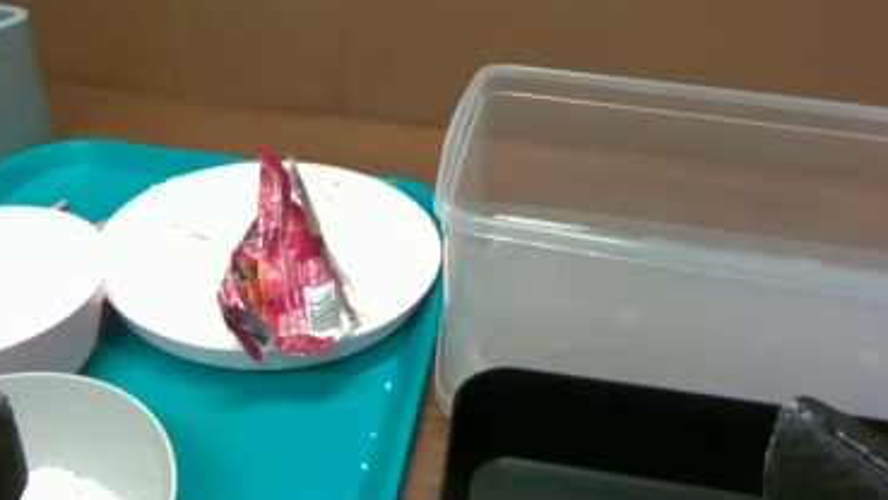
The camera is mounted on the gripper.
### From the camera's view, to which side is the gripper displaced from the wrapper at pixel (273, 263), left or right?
right

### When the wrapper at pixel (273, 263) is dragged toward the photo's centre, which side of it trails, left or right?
left

